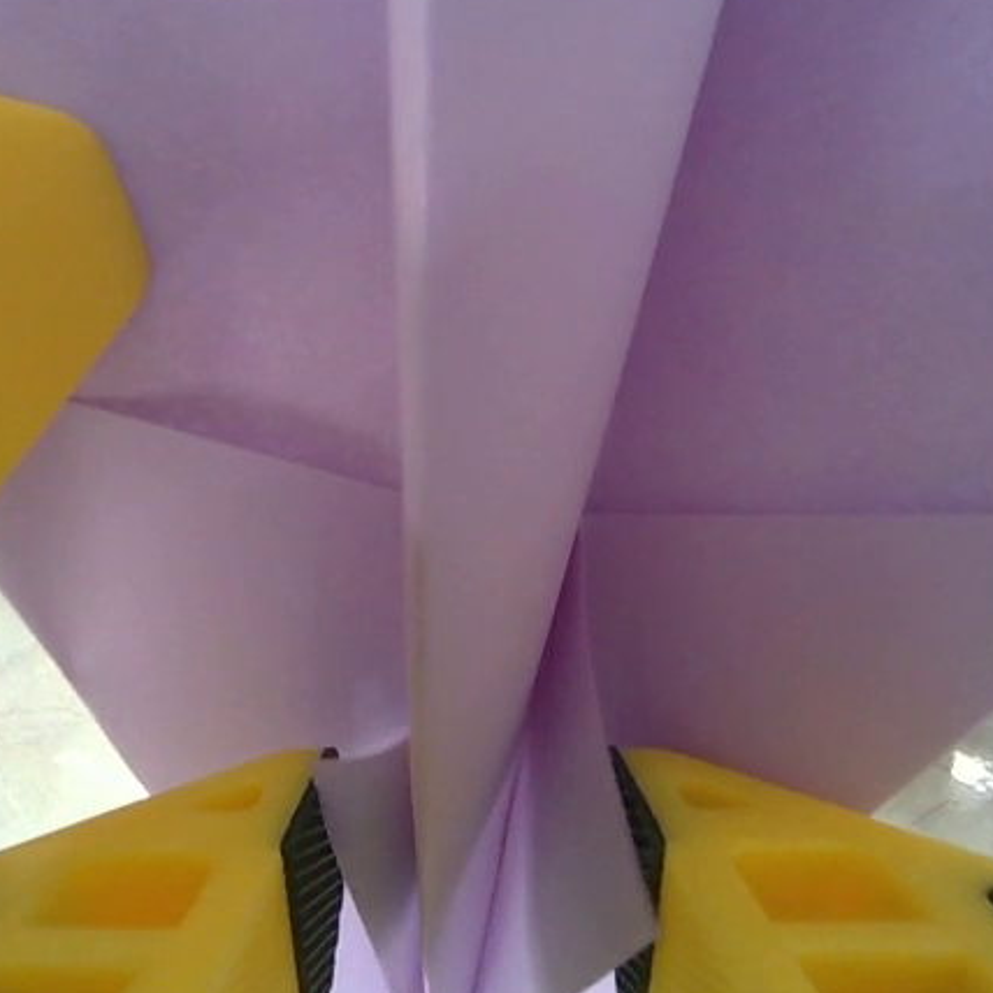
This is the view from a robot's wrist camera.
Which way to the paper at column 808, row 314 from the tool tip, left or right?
right
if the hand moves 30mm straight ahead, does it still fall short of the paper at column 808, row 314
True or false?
false
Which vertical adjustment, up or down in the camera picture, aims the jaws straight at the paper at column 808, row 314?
up
